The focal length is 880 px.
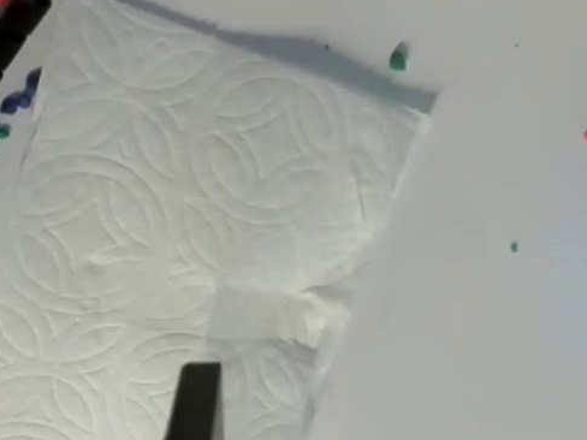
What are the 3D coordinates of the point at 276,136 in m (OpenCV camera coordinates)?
(-0.007, -0.031, 0.334)

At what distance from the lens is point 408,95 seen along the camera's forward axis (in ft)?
1.140

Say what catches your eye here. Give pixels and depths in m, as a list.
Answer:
- table [487, 397]: 0.404 m

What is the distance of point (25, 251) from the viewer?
31.4 cm

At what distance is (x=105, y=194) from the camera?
0.318 m

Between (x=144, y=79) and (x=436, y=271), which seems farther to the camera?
(x=436, y=271)

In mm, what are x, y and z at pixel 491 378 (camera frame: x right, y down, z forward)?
(90, 73, 401)

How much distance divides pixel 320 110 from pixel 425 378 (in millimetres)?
132

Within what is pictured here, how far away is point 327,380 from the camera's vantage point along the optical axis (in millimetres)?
372

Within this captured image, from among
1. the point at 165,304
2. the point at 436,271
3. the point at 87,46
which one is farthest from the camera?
the point at 436,271

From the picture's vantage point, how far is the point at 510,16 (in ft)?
1.159

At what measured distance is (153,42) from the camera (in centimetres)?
30.9

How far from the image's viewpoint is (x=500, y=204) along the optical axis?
376mm

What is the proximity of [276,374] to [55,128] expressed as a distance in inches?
5.27

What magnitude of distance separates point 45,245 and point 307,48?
0.119 m

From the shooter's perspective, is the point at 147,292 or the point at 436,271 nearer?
the point at 147,292

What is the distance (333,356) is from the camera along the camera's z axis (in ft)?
1.211

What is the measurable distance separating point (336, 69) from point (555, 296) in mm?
151
